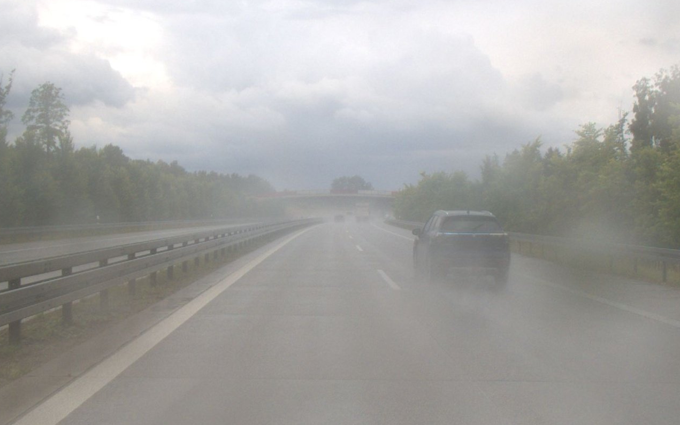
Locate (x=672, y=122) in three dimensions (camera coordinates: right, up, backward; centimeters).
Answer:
(1094, 282, -2837)

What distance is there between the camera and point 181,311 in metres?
13.3

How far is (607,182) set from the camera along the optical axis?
34.9 m

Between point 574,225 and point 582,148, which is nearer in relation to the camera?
point 582,148

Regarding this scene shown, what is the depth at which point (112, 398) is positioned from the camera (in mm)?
7176

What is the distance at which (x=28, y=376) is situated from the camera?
7974 mm

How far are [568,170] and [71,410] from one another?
36.9 m

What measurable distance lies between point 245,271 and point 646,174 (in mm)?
16202

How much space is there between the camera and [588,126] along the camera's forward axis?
36.8 meters

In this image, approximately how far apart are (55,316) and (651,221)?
2220 cm

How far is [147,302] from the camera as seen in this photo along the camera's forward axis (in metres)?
14.6

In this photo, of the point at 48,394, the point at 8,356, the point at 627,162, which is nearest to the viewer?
the point at 48,394

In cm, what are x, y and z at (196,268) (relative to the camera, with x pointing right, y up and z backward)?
(-382, -143, -2304)

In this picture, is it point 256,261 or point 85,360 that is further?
point 256,261

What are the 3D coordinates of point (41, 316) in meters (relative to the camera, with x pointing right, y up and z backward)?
(-4.65, -1.54, -13.49)

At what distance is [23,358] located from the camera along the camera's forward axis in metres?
8.98

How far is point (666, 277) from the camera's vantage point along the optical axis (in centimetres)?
2195

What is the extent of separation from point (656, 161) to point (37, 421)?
92.1 feet

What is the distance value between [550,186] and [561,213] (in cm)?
145

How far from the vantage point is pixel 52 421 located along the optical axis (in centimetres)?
623

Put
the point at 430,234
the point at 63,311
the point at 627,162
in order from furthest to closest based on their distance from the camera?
the point at 627,162
the point at 430,234
the point at 63,311

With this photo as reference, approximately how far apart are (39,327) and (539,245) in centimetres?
922

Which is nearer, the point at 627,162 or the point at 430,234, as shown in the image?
the point at 430,234
